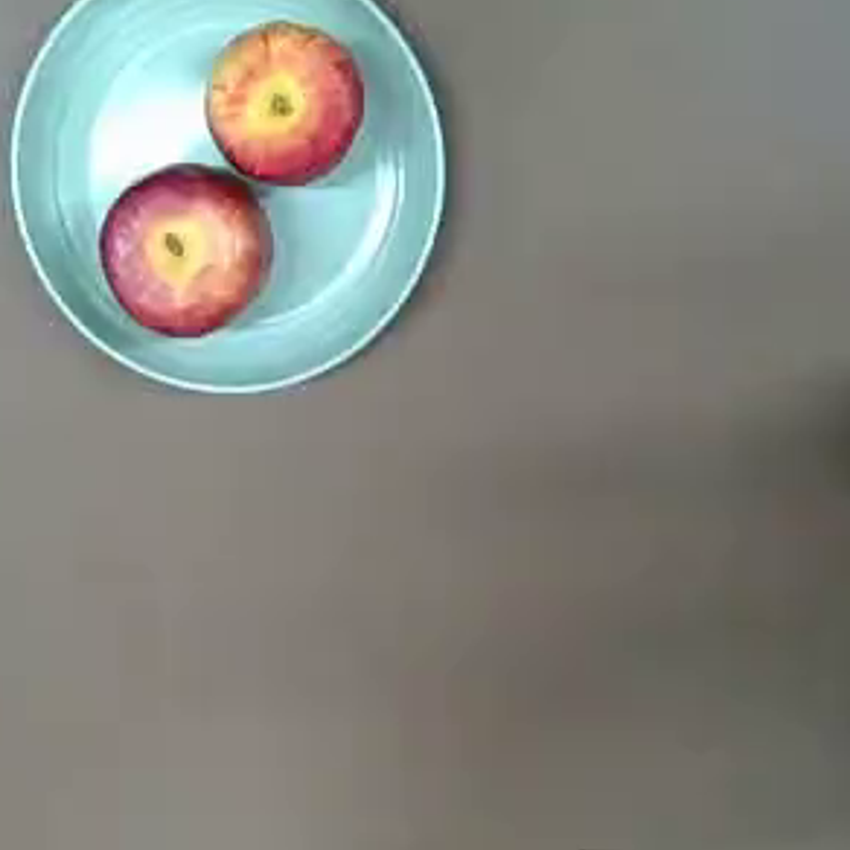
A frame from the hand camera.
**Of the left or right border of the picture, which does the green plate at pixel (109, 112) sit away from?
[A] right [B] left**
[A] right

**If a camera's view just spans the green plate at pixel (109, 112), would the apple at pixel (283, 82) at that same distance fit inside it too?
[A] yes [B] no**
[A] yes

